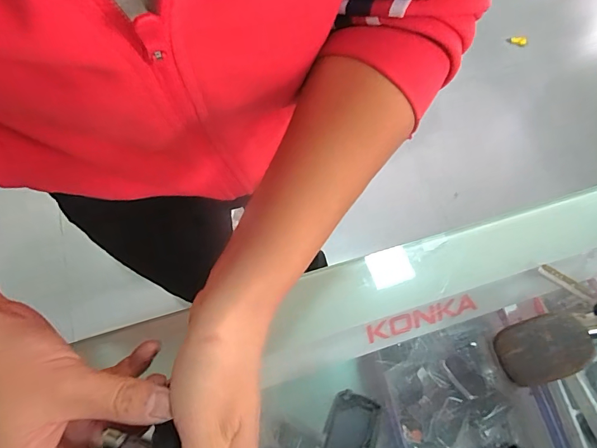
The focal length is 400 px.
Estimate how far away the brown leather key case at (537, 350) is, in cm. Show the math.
Edge pixels: (499, 364), (590, 335)
True span ≈ 6.2 cm
Apparent span = √((590 - 499)² + (364 - 335)²) = 96 px
Depth = focal length · true span / apparent span = 400 · 6.2 / 96 = 25.8 cm
